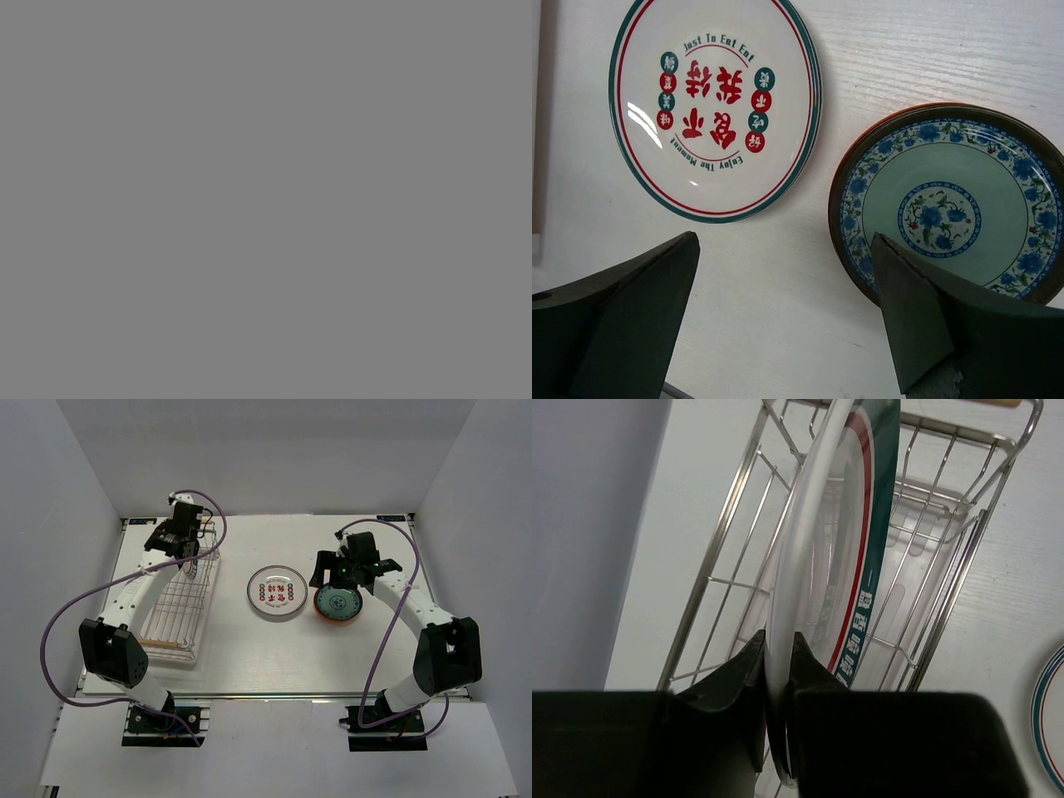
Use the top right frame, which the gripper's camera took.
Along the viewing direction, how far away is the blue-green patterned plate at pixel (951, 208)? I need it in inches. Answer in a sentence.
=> The estimated depth of the blue-green patterned plate at pixel (951, 208) from the camera is 9 inches.
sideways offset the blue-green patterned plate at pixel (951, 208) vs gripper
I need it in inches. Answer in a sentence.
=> The left/right gap between the gripper fingers and the blue-green patterned plate at pixel (951, 208) measures 4 inches to the right.
